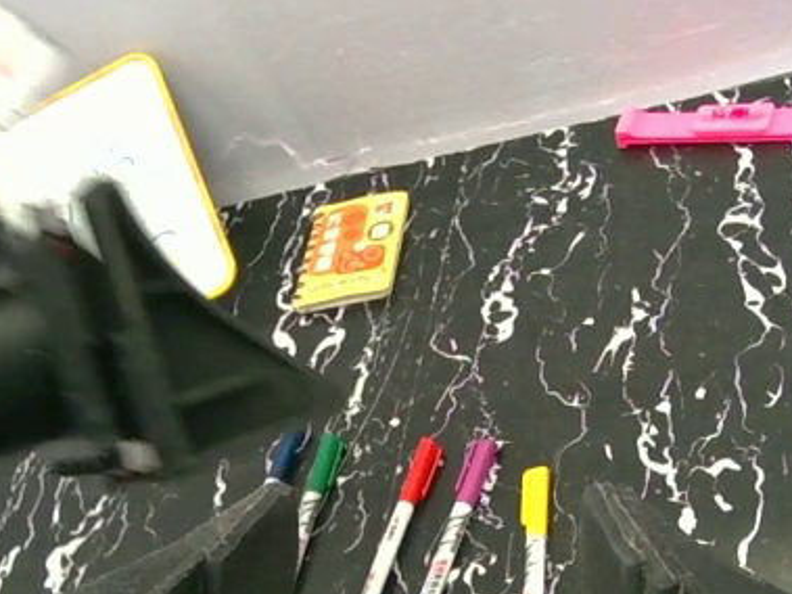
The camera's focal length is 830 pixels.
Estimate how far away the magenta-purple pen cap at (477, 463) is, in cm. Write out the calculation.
True span ≈ 3.8 cm
Edges: (460, 501), (488, 441)
Span in the image = √((488 - 460)² + (501 - 441)²) = 66 px
Distance = focal length · true span / span in the image = 830 · 3.8 / 66 = 47.8 cm
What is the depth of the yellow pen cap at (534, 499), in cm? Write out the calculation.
True span ≈ 3.6 cm
Edges: (534, 467), (534, 532)
Span in the image = 532 - 467 = 65 px
Distance = focal length · true span / span in the image = 830 · 3.6 / 65 = 46.0 cm
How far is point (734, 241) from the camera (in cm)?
49.7
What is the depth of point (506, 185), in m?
0.607
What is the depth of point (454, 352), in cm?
53.3
